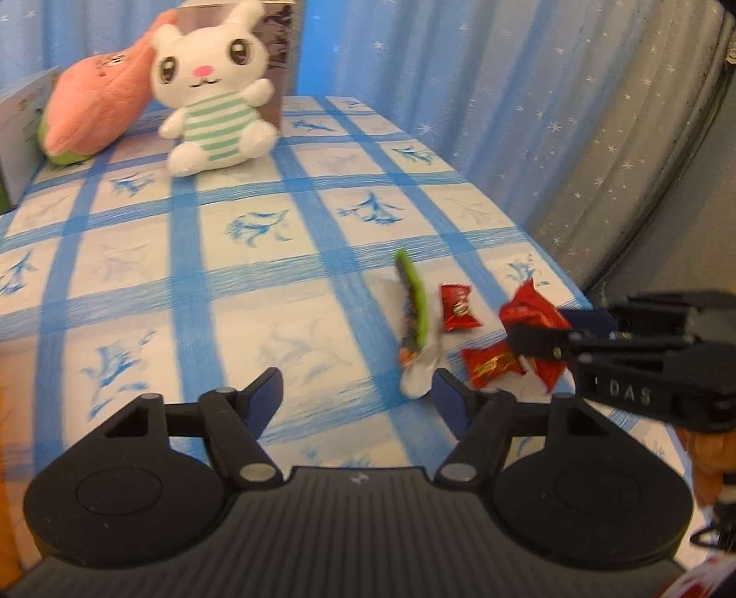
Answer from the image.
Operator: Out of the point at column 361, row 150 and the point at column 564, row 110, which one is the farther away? Return JSON.
Robot: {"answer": "point at column 564, row 110"}
Operator: Depth reading at the point at column 380, row 357? Measure in centimeters. Return JSON.
Robot: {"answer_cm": 22.4}
Operator: depth from camera for the point at column 195, row 60
Measure in centimeters. Return JSON.
Robot: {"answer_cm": 24.6}
Operator: the point at column 257, row 75 or the point at column 365, row 46 nearer to camera
Return JSON.
Robot: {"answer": "point at column 257, row 75"}
Operator: how far away is the point at column 380, row 357 from the point at column 564, row 110
Measure in centimeters. Return JSON.
Robot: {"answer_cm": 83.1}
Operator: How far from the camera would you say the point at column 634, row 265 is? Measure in centimeters. Return JSON.
Robot: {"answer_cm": 86.6}
